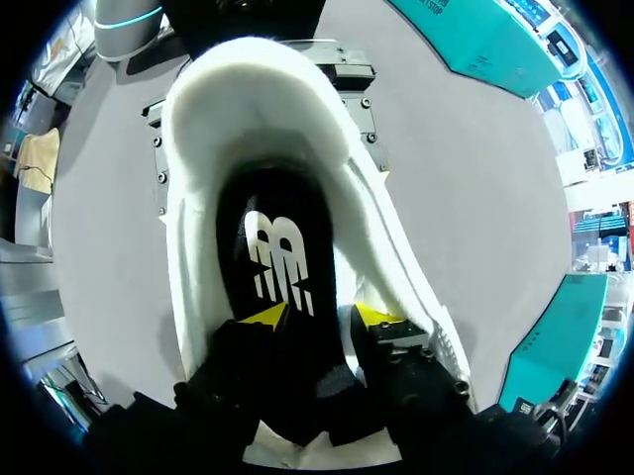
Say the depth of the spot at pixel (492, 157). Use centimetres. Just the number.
17.9

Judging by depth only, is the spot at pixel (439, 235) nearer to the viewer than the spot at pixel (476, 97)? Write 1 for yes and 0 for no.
1

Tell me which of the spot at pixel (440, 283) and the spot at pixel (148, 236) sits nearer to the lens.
spot at pixel (148, 236)

